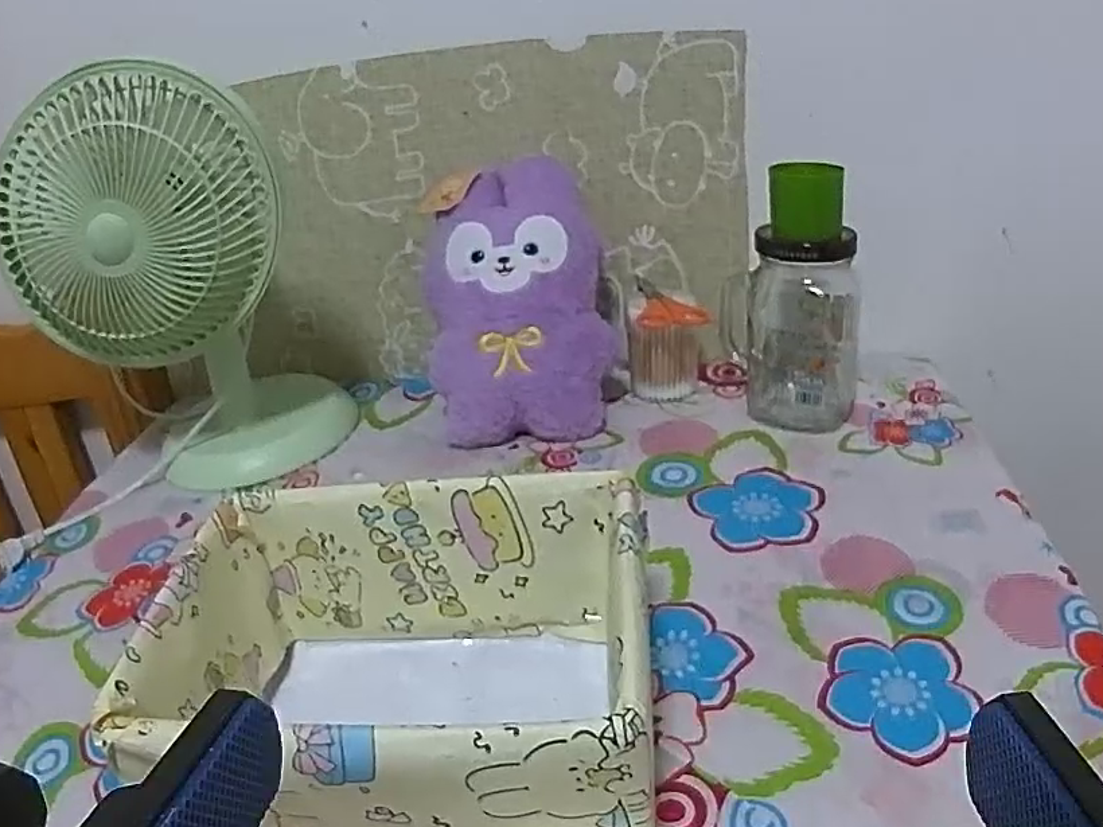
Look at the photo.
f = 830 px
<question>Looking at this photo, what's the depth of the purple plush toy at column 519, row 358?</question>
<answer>The range from the camera to the purple plush toy at column 519, row 358 is 0.580 m.</answer>
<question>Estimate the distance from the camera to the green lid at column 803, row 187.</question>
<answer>The green lid at column 803, row 187 has a depth from the camera of 0.521 m.</answer>
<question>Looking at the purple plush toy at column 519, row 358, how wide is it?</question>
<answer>The width of the purple plush toy at column 519, row 358 is 0.123 m.</answer>
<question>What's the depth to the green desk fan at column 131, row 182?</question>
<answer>In camera coordinates, the green desk fan at column 131, row 182 has a depth of 0.427 m.</answer>
